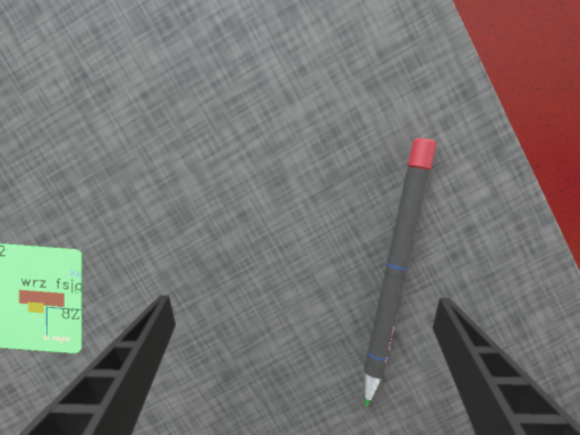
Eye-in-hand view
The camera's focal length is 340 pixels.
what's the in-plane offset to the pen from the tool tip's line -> 45 mm right / 1 mm up.
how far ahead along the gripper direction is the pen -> Approx. 32 mm.
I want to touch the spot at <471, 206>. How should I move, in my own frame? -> 82 mm right / 21 mm up / 52 mm forward.
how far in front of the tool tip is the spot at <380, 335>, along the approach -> Approx. 19 mm.
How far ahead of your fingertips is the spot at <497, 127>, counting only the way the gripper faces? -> Approx. 66 mm.
